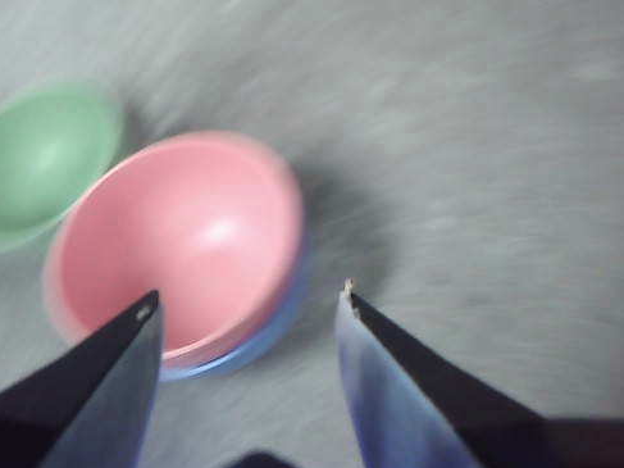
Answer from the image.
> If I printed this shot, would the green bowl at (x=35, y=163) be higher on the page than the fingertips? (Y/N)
Y.
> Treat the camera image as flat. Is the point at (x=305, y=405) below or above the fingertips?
In the camera image, the point at (x=305, y=405) is below the fingertips.
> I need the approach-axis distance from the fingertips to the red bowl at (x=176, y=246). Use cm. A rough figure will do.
Looks like 24 centimeters.
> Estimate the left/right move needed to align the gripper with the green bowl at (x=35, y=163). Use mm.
That's 196 millimeters left.
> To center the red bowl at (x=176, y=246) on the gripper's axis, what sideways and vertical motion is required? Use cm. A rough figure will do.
The gripper should go 5 centimeters left and 11 centimeters down.
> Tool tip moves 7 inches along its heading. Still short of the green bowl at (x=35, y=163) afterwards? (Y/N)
Y.
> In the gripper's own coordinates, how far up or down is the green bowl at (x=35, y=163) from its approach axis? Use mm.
It's 94 millimeters down in the gripper's frame.
